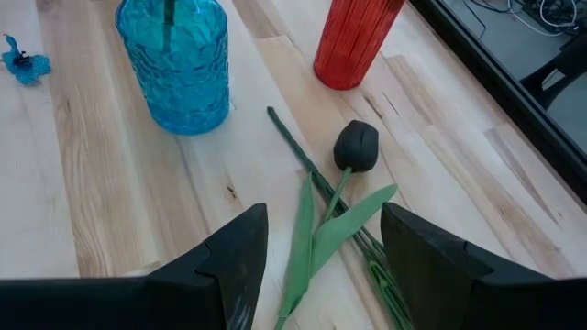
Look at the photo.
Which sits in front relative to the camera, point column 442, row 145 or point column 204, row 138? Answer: point column 204, row 138
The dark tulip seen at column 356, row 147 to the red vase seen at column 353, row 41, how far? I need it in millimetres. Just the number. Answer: 91
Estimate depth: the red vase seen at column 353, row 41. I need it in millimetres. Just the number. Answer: 244
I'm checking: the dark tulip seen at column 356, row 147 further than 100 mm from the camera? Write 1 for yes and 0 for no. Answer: 1
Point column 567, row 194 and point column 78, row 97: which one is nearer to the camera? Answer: point column 78, row 97
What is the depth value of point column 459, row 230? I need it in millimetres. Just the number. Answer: 240
